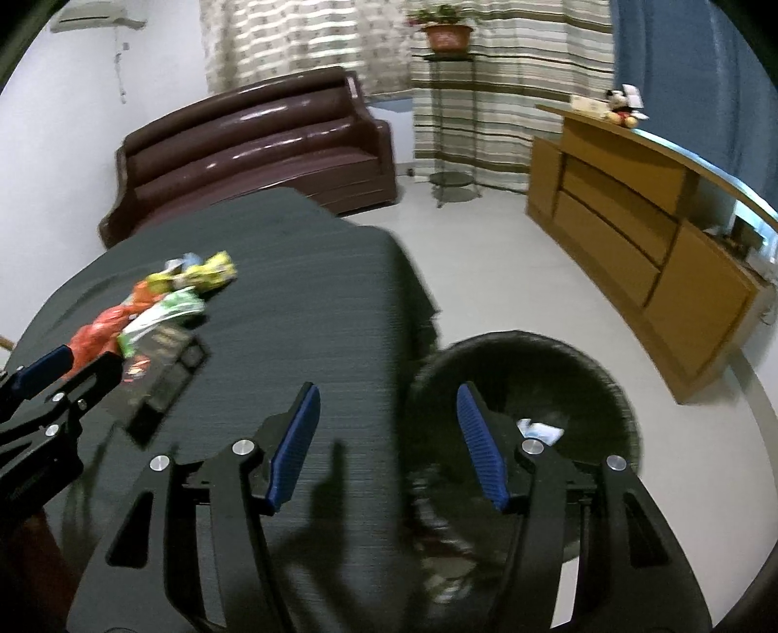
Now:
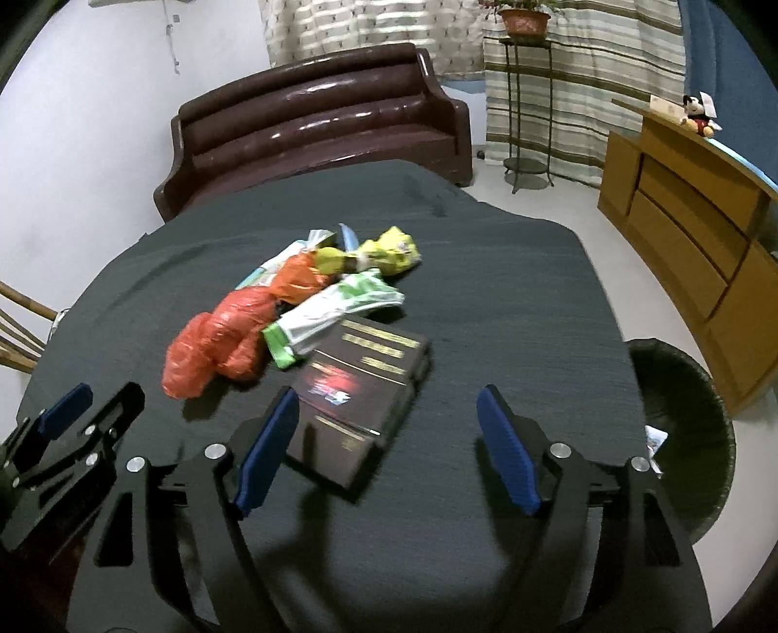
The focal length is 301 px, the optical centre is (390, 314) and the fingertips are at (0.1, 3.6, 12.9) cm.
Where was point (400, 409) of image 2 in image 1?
[168, 385]
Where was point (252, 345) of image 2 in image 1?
[112, 347]
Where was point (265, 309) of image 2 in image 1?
[120, 321]
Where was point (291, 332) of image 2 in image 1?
[130, 335]
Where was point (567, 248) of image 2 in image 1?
[370, 248]
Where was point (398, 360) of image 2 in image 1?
[172, 349]
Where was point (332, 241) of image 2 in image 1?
[180, 267]
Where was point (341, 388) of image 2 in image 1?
[138, 369]
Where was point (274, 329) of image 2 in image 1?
[123, 335]
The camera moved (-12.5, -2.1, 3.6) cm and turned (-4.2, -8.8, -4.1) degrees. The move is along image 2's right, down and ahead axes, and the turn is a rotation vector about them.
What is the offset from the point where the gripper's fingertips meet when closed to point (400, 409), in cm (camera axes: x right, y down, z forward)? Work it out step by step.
Same point in image 1: (168, 385)
Lens distortion: too large to triangulate
Estimated depth ~ 13.7 cm
Right of the camera = (x - centre x) * depth / focal length = (400 - 390) * 13.7 / 301 = 0.5 cm
Down from the camera = (y - centre y) * depth / focal length = (409 - 314) * 13.7 / 301 = 4.3 cm
Offset = (right, down, depth) - fingertips = (0.5, 4.3, 13.7) - (0.1, 3.6, 12.9) = (0.4, 0.7, 0.8) cm
Between the fingers? maybe
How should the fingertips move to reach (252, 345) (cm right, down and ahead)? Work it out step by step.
Same point in image 1: (112, 347)
Lens distortion: too large to triangulate
Estimated depth ~ 17.1 cm
Right of the camera ~ -8.5 cm
Down from the camera ~ 1.9 cm
Offset = (right, down, depth) - fingertips = (-8.5, 1.9, 17.1) - (0.1, 3.6, 12.9) = (-8.6, -1.7, 4.2) cm
Between the fingers? no
